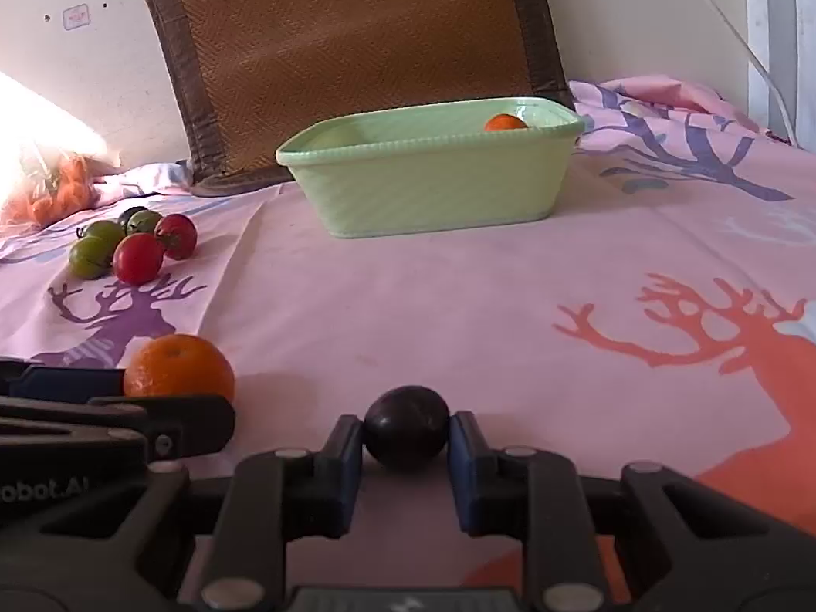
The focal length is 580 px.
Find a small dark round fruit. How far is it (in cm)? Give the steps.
Position in the image: (408, 419)
Edges: (406, 386), (406, 470)
Span in the image = 470 − 386 = 84 px
True span ≈ 2.1 cm
Depth = focal length × true span / span in the image = 580 × 2.1 / 84 = 14.5 cm
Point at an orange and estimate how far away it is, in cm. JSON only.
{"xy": [177, 363], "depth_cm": 17.3}
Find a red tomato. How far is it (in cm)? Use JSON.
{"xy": [138, 255], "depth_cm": 29.9}
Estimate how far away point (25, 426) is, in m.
0.092
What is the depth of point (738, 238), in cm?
25.7
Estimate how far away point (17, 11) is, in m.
0.493
